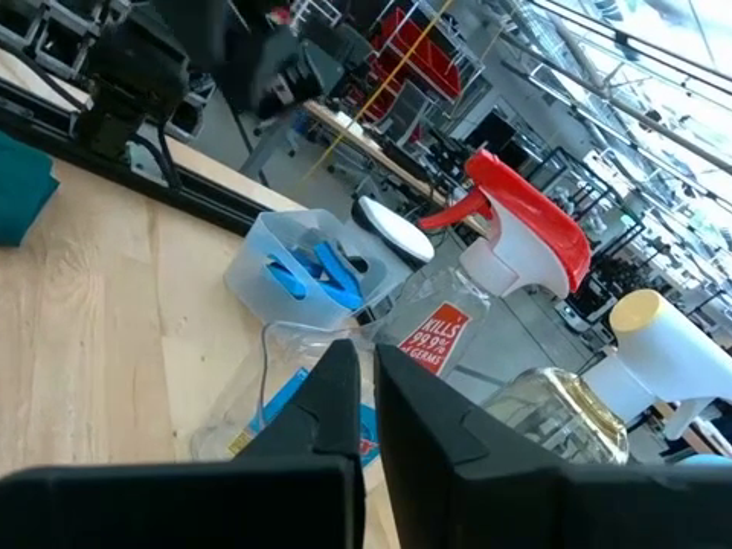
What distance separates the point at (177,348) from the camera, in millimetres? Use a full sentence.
The z-distance from the camera to the point at (177,348) is 396 mm.
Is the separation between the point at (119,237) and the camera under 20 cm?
No
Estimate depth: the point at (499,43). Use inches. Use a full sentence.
In this image, the depth of the point at (499,43) is roughly 206.4 in.
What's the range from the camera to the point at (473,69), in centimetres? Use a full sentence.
Looking through the camera, the point at (473,69) is about 523.0 cm away.
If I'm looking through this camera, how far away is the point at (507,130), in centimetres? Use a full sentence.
In camera coordinates, the point at (507,130) has a depth of 519.8 cm.
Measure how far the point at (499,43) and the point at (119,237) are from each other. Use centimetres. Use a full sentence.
Measured point to point, the point at (499,43) and the point at (119,237) are 558.6 cm apart.
